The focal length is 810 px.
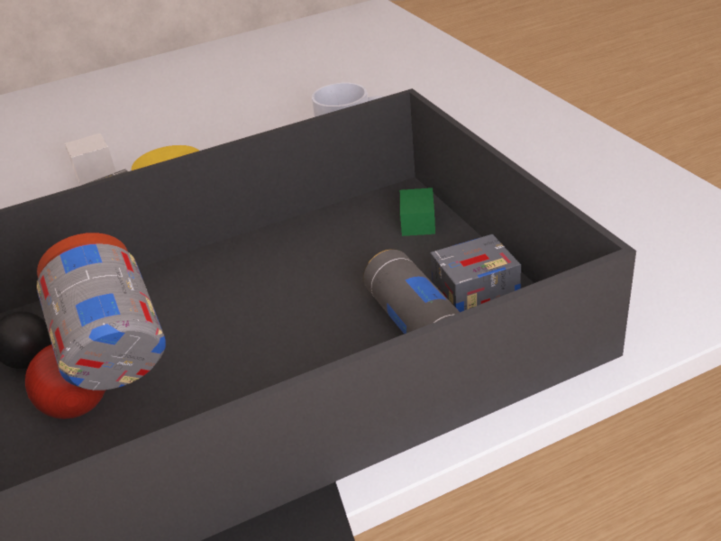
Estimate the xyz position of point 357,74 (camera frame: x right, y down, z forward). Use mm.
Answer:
(-5, -321, 1330)

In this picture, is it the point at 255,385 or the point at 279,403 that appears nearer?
the point at 279,403

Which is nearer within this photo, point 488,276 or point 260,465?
point 260,465

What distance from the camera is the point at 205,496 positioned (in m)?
0.612

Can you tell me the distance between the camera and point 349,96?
3.674 feet

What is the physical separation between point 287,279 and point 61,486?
0.391 m

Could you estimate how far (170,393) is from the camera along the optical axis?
2.515 ft

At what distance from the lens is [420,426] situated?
0.678m

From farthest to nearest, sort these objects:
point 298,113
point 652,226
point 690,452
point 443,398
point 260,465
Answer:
point 690,452 → point 298,113 → point 652,226 → point 443,398 → point 260,465

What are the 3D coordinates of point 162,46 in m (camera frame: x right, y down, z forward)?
(-0.362, -0.409, 1.486)

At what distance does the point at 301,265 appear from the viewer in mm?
911

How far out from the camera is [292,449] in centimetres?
62.6

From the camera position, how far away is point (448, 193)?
967 mm

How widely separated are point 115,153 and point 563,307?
75.7 centimetres

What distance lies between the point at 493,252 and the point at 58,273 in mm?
413

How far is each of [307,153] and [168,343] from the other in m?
0.283

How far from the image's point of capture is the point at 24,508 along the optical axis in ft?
1.785

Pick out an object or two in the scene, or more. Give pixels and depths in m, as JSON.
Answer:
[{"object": "ball", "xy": [22, 338], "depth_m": 0.782}, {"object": "can", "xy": [406, 291], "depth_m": 0.774}, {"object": "jar", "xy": [98, 312], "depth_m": 0.659}, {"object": "box", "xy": [475, 272], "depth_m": 0.799}]
